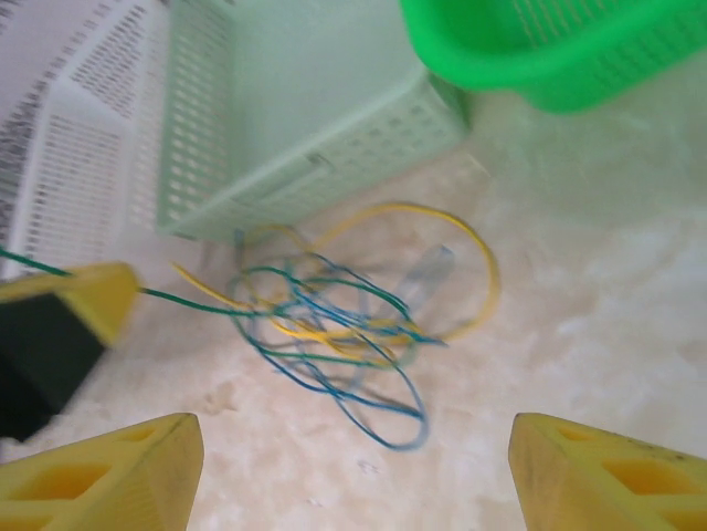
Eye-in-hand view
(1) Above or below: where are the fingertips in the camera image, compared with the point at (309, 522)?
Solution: above
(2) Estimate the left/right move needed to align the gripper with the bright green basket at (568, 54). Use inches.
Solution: right by 3.2
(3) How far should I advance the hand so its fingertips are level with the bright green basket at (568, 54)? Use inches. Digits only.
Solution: 4.5
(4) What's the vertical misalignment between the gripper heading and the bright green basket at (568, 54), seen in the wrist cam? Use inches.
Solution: up by 3.0
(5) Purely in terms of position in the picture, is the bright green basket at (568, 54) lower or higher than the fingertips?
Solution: higher
